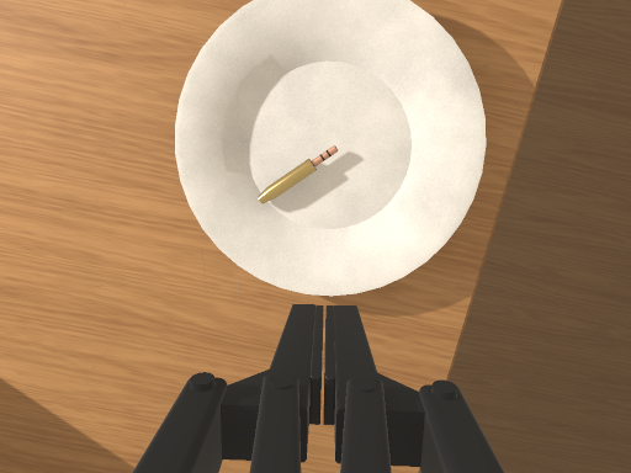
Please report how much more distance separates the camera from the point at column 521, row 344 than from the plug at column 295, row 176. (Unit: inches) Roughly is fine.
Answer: That's about 37 inches.
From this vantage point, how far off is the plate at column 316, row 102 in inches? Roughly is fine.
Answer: I'd say 9 inches.
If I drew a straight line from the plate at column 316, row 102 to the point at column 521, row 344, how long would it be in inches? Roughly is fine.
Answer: Straight line: 44 inches.
